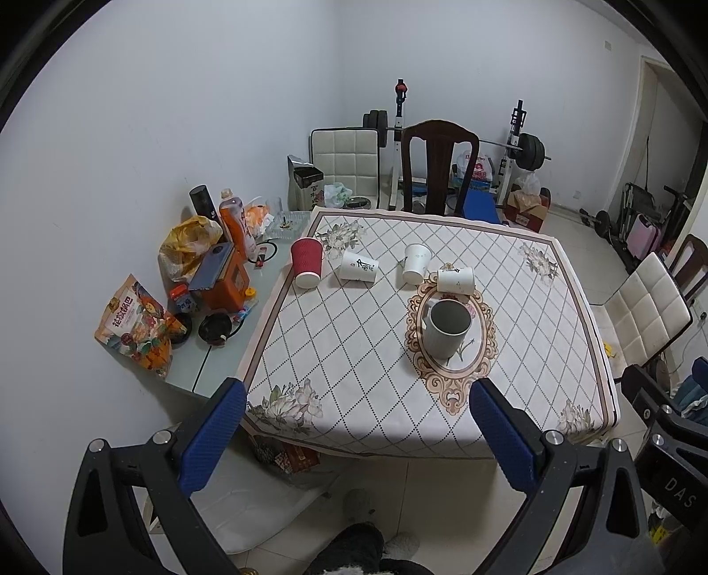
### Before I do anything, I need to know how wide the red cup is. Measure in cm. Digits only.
7.5

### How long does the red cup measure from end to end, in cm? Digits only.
13.7

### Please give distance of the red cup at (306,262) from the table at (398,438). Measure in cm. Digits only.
45.4

